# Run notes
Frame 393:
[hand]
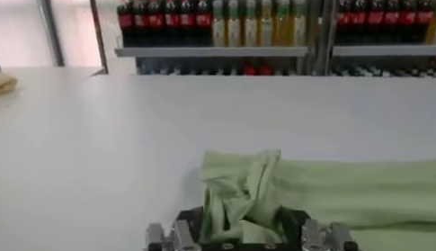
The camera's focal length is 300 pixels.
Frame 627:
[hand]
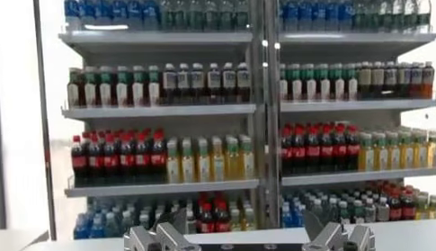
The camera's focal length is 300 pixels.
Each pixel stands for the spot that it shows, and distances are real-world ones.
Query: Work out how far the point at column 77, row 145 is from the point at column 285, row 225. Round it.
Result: 1.0 m.
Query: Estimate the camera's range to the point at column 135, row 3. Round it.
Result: 1.4 m.
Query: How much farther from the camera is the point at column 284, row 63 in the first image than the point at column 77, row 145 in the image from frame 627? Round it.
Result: 0.2 m.
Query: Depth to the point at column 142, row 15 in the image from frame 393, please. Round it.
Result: 1.3 m.
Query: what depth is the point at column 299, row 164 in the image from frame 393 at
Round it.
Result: 0.3 m.
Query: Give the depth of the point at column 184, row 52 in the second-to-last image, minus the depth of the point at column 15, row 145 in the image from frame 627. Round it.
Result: -0.5 m.
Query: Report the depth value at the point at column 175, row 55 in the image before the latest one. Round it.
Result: 1.3 m.
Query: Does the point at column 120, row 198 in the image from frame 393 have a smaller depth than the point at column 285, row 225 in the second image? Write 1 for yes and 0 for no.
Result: 1
